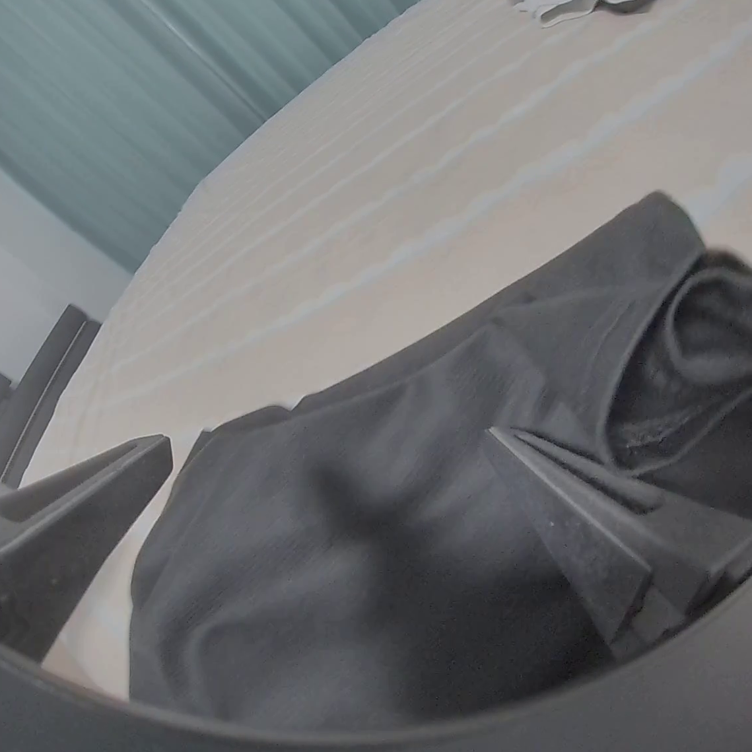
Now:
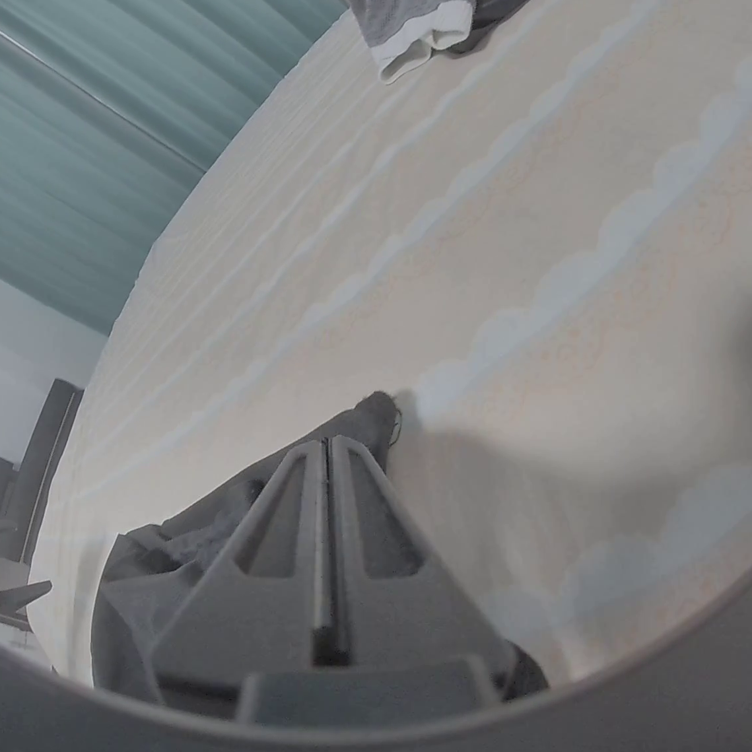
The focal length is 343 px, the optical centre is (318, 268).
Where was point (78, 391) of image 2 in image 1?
[91, 320]
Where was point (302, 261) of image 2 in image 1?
[487, 142]
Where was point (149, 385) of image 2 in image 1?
[232, 281]
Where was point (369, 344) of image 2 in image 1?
[615, 183]
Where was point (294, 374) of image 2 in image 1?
[517, 219]
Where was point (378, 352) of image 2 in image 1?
[629, 187]
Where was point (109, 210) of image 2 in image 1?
[158, 144]
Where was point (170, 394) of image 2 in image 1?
[276, 281]
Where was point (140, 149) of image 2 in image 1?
[203, 87]
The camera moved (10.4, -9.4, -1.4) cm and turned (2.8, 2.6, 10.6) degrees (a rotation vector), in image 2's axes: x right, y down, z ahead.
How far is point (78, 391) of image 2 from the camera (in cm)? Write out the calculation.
Match in image 1: (91, 320)
Lens distortion: too large to triangulate
Depth by eye ≈ 195.8 cm
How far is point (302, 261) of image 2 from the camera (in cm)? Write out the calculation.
Match in image 1: (487, 142)
Lens distortion: too large to triangulate
Depth by eye ≈ 24.6 cm
